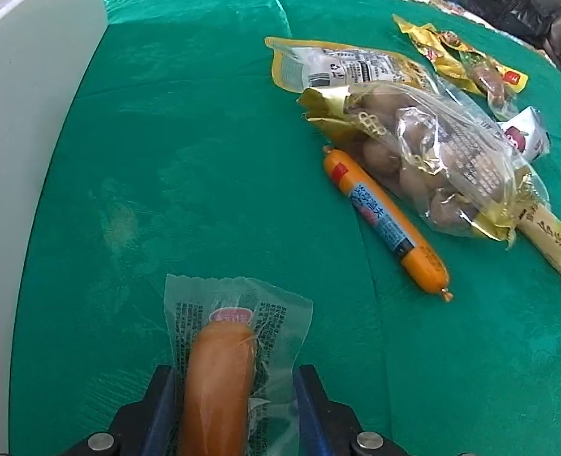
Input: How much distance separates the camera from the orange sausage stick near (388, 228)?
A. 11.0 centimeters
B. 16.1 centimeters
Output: B.
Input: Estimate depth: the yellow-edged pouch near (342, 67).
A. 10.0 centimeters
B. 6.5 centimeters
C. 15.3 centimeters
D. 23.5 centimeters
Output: D.
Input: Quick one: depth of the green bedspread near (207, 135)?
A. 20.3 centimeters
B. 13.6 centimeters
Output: A.
